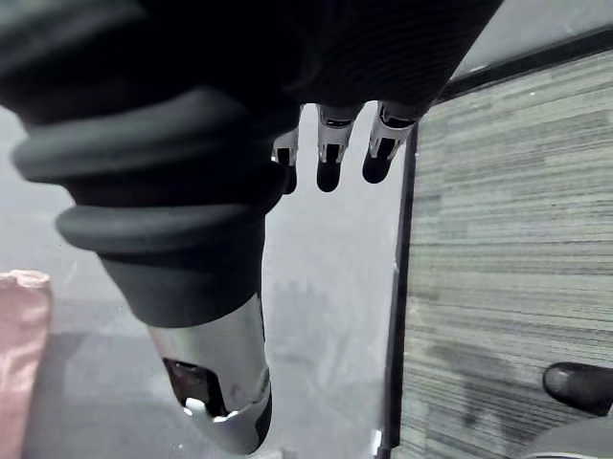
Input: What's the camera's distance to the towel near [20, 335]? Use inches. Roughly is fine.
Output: Its depth is about 8 inches.
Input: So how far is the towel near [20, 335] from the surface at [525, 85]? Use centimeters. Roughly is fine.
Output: 92 centimeters or so.
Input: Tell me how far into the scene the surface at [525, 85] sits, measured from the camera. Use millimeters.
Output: 632 millimeters from the camera.
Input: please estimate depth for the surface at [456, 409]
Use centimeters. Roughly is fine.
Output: Maybe 54 centimeters.
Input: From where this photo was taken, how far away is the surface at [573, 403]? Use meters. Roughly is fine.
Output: About 0.44 meters.
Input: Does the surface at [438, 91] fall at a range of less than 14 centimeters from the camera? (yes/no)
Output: yes
